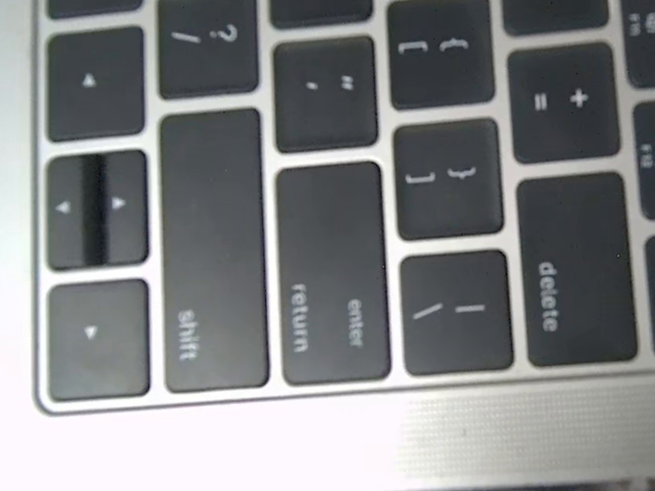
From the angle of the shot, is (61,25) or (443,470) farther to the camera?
(61,25)

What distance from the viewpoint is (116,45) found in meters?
0.113

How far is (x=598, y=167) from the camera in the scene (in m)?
0.087

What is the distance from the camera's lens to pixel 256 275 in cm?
10.4

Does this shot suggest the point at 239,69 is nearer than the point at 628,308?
No

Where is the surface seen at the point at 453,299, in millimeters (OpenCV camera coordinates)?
(19, 8, 94)

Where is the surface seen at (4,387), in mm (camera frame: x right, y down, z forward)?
(-49, 21, 121)

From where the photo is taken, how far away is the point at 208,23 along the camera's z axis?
0.354ft

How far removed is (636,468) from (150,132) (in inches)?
3.56

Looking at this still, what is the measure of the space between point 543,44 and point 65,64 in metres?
0.078

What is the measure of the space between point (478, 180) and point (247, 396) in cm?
4.8

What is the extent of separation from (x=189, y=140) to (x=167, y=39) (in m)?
0.016

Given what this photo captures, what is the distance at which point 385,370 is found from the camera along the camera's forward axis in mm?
98

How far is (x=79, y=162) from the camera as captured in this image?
0.115 meters

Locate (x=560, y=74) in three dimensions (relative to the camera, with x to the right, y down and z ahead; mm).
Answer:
(35, -24, 89)

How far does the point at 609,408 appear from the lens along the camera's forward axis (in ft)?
0.286

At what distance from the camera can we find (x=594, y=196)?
0.087m

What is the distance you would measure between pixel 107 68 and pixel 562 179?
0.247 ft

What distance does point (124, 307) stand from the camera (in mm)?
112

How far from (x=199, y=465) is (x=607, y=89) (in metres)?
0.084
